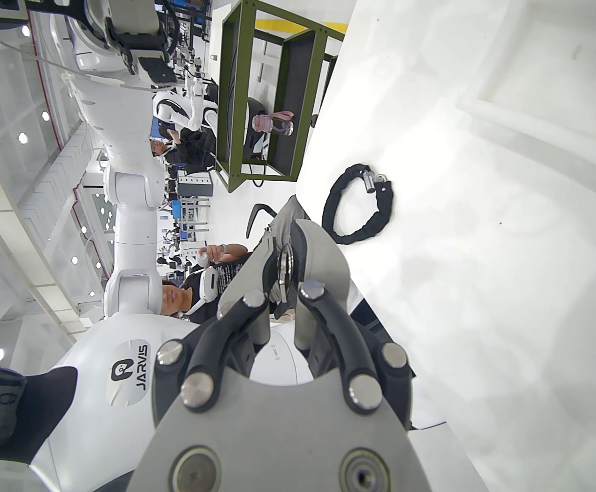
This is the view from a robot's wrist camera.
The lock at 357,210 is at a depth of 54.6cm.
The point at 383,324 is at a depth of 49.0cm.
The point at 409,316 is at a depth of 43.3cm.
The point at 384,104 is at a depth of 44.7cm.
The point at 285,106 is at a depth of 125.4cm.
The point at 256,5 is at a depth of 74.2cm.
